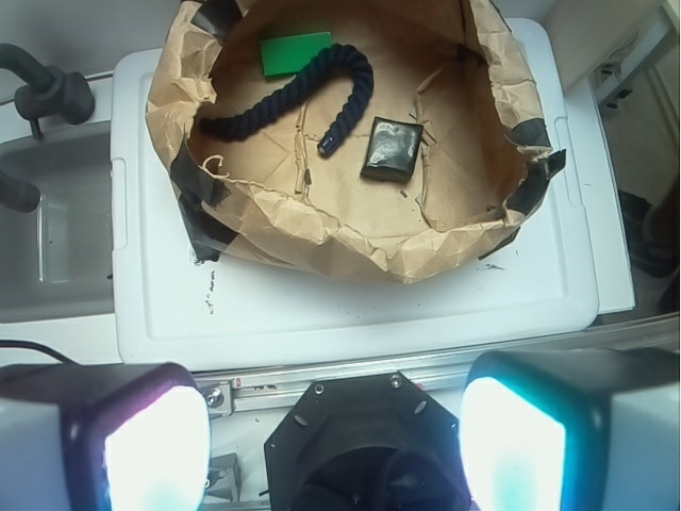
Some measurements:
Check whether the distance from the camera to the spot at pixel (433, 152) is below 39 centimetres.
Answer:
yes
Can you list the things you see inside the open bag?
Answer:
I see a green rectangular item, a dark navy twisted rope and a small shiny dark square item.
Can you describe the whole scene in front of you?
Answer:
An open, crumpled paper bag with tape on its edges sits on a white lid-like surface, holding a few small items. To the left is a grey sink with a dark tap. My two gripper fingers are at the bottom corners, with bright glowing areas on their inner sides.
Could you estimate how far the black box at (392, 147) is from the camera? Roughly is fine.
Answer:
In this image, the depth of the black box at (392, 147) is roughly 29 centimetres.
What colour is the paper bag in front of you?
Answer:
Brown, with black tape patches
